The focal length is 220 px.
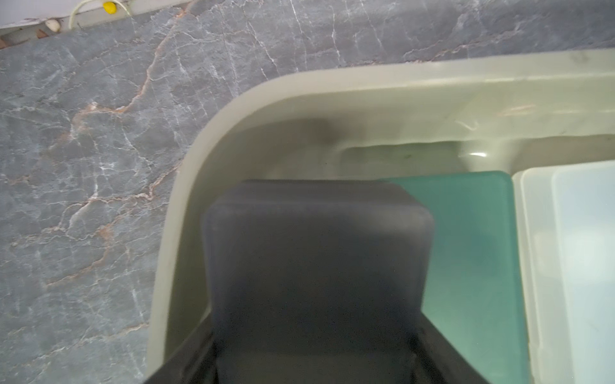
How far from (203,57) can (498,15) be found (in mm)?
196

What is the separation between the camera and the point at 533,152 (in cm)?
11.8

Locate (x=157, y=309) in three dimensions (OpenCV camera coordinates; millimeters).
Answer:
(-63, 46, 89)

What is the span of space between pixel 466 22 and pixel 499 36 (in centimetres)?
2.1

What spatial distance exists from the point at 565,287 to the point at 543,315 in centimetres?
1.9

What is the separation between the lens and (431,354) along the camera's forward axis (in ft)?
0.224

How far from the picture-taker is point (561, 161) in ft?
0.380

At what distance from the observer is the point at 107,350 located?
0.164m

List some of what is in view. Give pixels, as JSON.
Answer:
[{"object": "dark pencil case", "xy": [316, 266]}, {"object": "storage box", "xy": [433, 74]}]

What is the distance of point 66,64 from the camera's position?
17.5 centimetres

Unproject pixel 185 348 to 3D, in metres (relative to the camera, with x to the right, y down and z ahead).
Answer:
(-0.039, 0.047, 0.068)

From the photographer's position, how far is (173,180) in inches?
6.28

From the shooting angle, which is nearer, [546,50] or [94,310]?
[546,50]

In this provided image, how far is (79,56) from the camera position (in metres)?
0.174

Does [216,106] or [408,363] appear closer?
[408,363]

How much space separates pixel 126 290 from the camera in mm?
163

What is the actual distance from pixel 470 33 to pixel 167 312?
21.5cm

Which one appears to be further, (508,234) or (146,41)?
(146,41)
